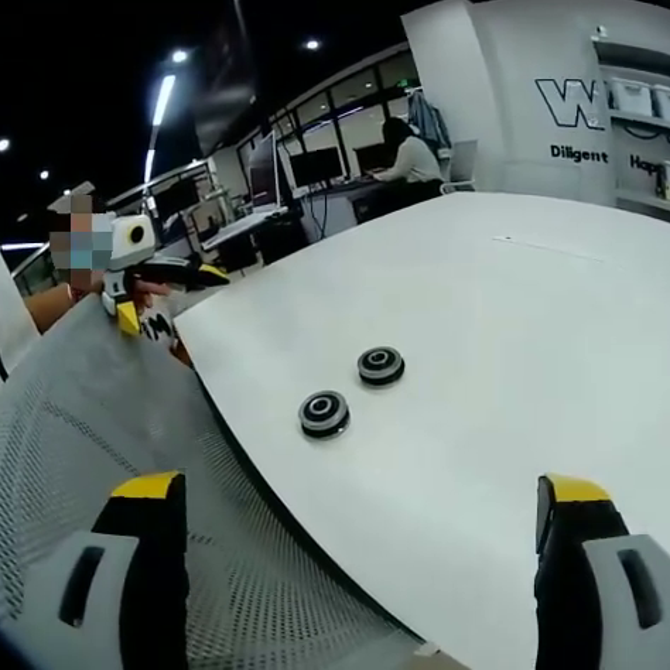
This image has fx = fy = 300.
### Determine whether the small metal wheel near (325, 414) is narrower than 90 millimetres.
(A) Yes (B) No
A

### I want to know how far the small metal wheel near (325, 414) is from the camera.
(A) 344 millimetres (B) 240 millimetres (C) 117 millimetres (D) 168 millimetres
B

